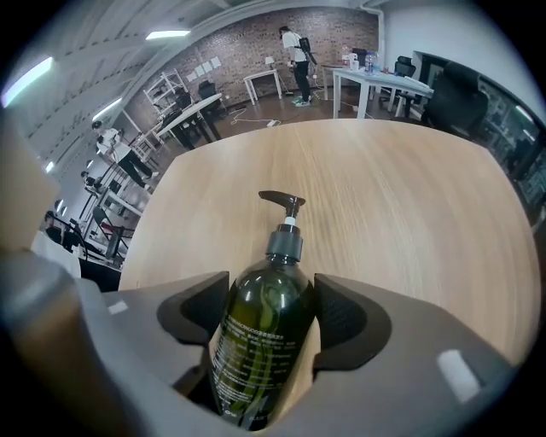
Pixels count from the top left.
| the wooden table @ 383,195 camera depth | 11.4 cm |
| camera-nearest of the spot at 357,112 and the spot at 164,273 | The spot at 164,273 |
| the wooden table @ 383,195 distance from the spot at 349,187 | 4.0 cm |
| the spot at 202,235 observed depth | 15.2 cm |
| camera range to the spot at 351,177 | 13.6 cm |
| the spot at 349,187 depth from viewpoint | 13.1 cm |
